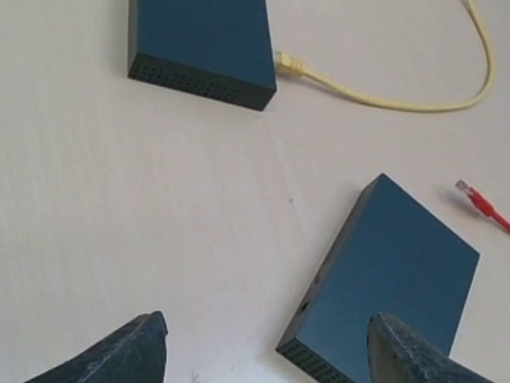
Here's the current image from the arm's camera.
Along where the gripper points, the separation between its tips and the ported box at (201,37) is 11.1 inches.
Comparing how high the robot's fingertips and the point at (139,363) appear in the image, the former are higher.
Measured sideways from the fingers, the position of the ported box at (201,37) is 2.1 inches left.
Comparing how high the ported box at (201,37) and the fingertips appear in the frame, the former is higher.
